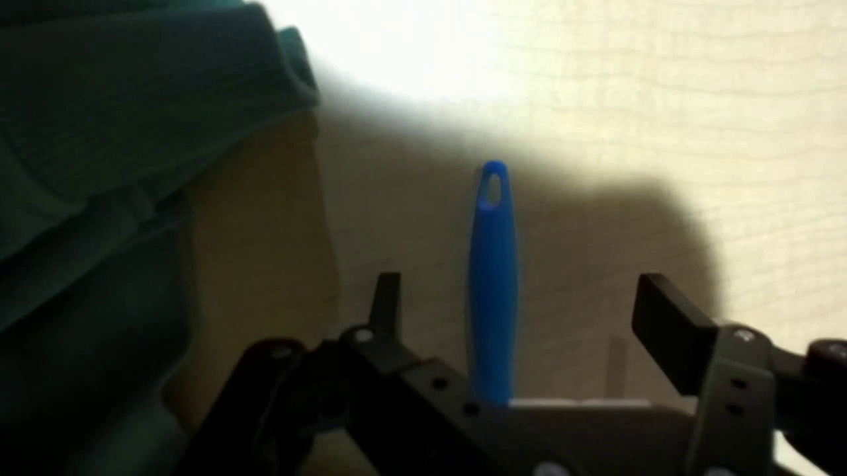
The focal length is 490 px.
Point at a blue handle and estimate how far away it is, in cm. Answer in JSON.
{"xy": [492, 272], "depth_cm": 16.1}
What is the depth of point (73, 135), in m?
0.092
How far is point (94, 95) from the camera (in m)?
0.092
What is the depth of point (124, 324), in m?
0.132
